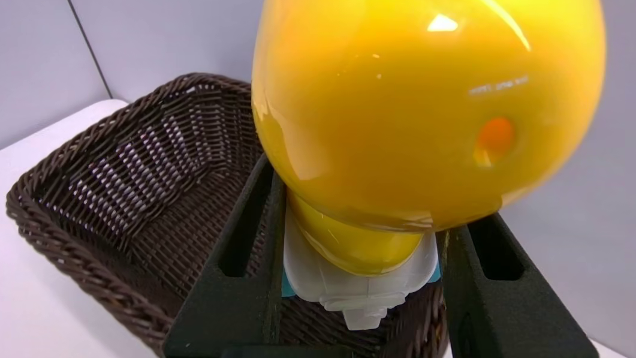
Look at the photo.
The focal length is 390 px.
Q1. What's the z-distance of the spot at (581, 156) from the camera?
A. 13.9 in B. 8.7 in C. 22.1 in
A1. B.

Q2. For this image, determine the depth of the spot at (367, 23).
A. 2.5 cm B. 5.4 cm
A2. B.

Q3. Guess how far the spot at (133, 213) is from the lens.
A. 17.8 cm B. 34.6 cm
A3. B.

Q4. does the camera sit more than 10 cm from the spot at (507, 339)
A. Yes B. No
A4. B.

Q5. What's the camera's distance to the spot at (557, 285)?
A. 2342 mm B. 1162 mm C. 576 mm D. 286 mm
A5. D.

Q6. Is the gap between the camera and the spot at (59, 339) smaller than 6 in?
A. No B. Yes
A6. A.

